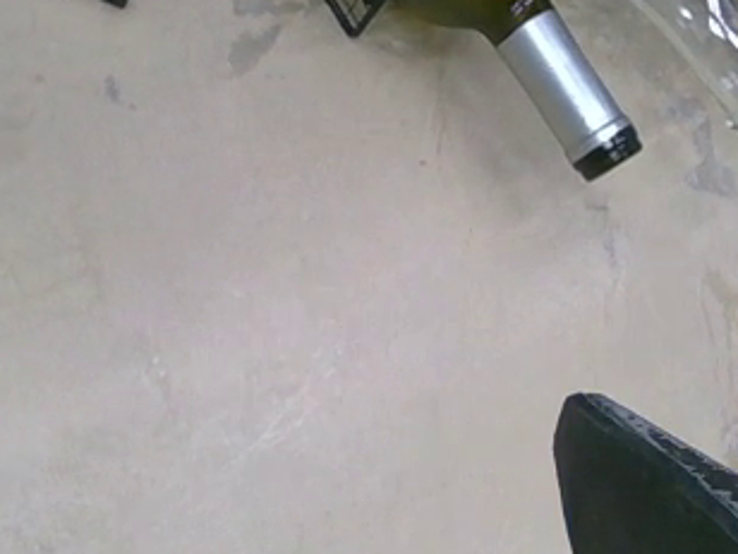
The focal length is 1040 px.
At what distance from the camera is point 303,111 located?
0.438 m

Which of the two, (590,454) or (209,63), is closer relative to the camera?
(590,454)

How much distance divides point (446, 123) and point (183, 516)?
21.1 centimetres

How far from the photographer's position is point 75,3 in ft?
1.331

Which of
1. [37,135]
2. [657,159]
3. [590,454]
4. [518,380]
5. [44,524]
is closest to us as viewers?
[590,454]

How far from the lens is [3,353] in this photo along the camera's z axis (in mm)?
355

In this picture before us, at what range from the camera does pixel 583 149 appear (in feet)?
1.397

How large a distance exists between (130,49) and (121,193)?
2.48 inches

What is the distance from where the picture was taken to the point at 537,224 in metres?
0.474

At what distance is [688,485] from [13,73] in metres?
0.342

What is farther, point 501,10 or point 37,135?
point 501,10

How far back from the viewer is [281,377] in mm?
399

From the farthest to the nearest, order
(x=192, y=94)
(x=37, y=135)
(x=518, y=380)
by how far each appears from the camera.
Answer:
(x=518, y=380) > (x=192, y=94) > (x=37, y=135)

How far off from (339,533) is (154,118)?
0.176m

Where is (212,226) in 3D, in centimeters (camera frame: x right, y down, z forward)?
(-6.2, -2.0, 40.4)

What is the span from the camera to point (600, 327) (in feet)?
1.547

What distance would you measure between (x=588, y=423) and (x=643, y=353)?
35.5 cm

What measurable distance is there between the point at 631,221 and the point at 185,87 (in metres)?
0.221

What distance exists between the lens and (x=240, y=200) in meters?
0.413

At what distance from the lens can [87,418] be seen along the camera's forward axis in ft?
1.188

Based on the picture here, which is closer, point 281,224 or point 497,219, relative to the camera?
point 281,224

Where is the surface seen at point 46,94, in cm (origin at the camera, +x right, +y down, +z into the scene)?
(-12.5, -7.1, 39.0)

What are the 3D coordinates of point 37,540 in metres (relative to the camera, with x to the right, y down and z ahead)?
(-0.112, 0.088, 0.343)
